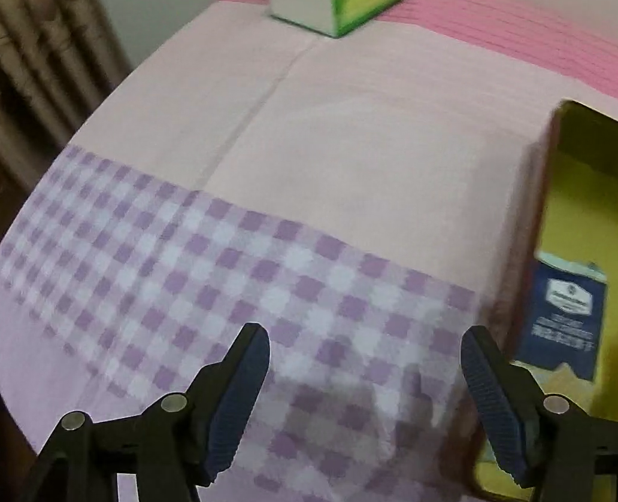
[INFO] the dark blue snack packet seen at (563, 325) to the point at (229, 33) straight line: 38.4 cm
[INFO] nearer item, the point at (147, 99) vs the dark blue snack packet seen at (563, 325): the dark blue snack packet seen at (563, 325)
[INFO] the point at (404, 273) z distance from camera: 19.6 cm
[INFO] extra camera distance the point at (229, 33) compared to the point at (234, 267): 12.2 cm
